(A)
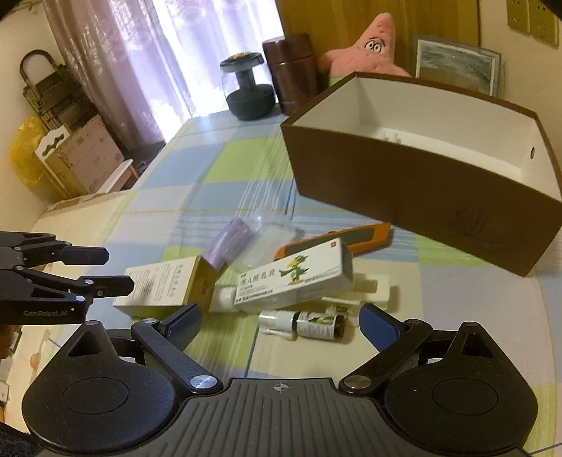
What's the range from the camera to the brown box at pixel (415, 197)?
25.2cm
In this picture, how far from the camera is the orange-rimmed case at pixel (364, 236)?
28.9cm
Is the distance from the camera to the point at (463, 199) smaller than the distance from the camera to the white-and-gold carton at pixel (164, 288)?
Yep
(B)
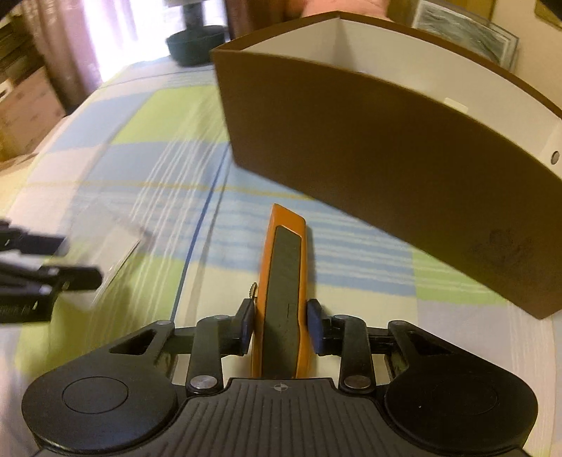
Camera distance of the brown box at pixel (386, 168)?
15.0cm
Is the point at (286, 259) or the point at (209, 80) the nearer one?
The point at (286, 259)
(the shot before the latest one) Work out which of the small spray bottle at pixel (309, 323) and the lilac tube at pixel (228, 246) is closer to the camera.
The small spray bottle
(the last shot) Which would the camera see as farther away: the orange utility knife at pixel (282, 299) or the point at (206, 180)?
The point at (206, 180)
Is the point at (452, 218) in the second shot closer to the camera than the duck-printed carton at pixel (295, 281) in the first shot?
Yep
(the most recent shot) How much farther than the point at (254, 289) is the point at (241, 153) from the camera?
5.8cm
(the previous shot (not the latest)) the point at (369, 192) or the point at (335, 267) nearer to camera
The point at (335, 267)
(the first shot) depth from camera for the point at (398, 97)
38.2cm
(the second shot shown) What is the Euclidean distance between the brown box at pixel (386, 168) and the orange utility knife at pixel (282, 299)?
10.1cm
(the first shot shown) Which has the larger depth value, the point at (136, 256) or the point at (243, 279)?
The point at (136, 256)
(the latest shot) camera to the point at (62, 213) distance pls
22.4cm
